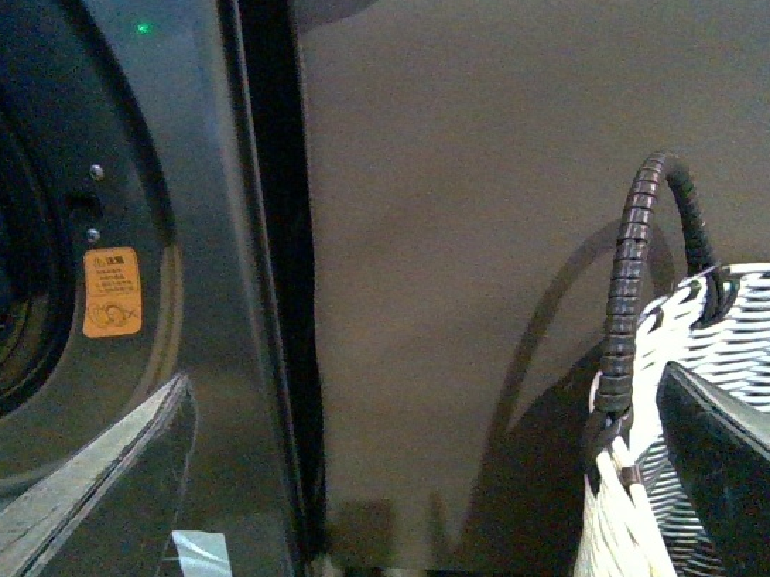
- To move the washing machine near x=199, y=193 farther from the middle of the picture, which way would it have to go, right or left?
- left
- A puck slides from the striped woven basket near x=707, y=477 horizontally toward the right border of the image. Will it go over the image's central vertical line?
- no
